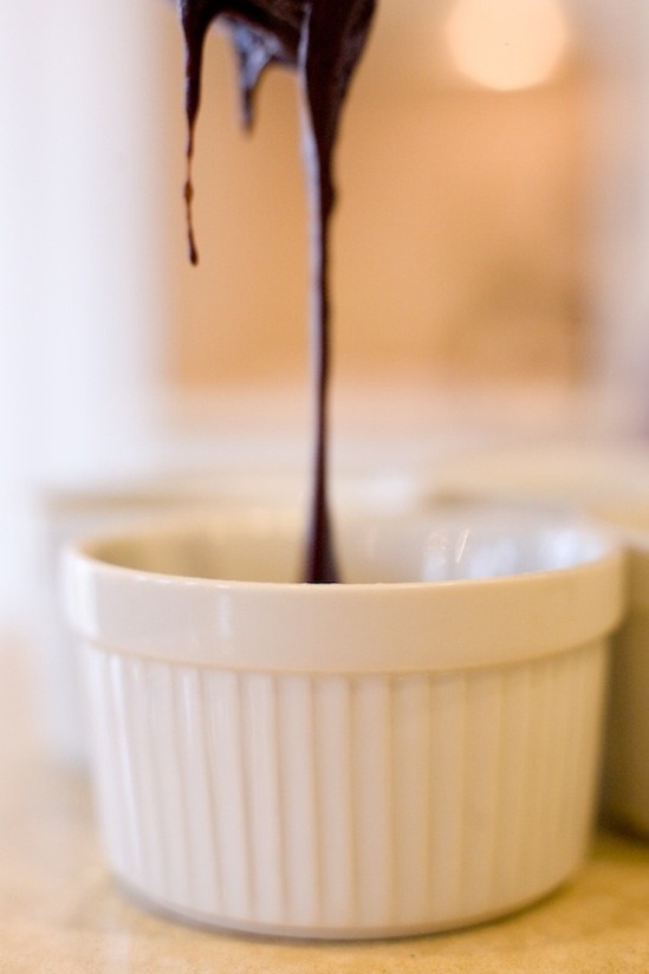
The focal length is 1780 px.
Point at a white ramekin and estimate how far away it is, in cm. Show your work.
Location: (344, 719)
Edges: (93, 728), (599, 705)
Size in pixels = √((599 - 93)² + (728 - 705)²) = 507 px
Real size ≈ 8.2 cm
Distance from the camera = focal length · real size / size in pixels = 1780 · 8.2 / 507 = 28.8 cm
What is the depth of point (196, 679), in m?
0.29
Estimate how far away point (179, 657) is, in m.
0.29
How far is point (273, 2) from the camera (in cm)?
29.9
